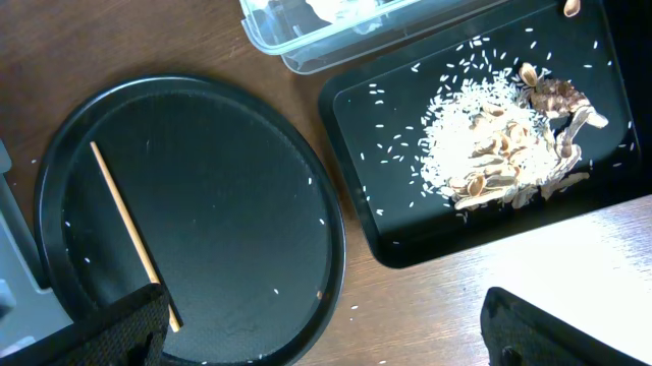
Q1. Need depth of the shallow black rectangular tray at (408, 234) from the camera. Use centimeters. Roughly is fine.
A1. It's roughly 34 centimeters from the lens.

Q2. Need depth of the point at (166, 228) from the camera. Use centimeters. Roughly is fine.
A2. Around 37 centimeters.

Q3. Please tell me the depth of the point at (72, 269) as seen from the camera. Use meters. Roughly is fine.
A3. The point at (72, 269) sits about 0.40 meters away.

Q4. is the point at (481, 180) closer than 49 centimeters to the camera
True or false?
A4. true

